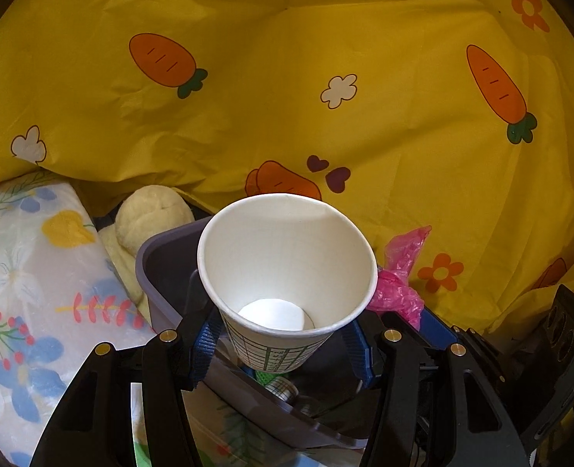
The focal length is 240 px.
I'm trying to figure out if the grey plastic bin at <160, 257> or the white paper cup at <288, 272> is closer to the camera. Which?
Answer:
The white paper cup
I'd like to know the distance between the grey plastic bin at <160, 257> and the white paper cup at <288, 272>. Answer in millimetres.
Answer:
114 millimetres
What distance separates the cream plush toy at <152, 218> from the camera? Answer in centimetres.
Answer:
29.4 centimetres
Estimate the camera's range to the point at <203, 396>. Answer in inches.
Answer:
5.9 inches
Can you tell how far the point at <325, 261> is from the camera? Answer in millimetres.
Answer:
118 millimetres
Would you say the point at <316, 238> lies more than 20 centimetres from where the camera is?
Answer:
No
